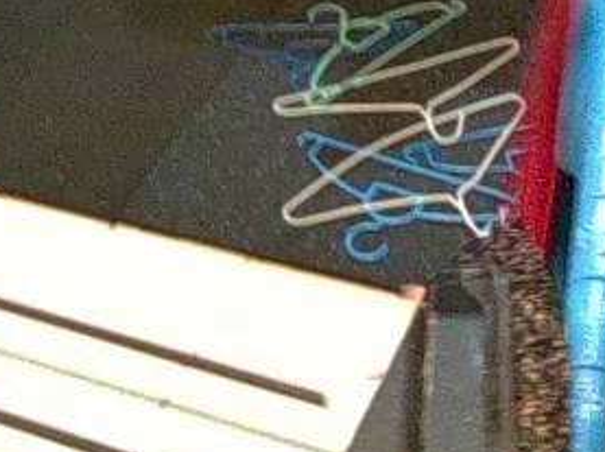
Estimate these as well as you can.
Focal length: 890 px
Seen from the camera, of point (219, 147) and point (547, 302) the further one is point (219, 147).
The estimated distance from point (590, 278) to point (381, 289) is 37 in.
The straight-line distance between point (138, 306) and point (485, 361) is 40 in.
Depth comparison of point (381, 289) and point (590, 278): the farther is point (381, 289).
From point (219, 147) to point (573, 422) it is 45 in.
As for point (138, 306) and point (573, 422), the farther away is point (138, 306).
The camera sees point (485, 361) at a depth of 3 in.
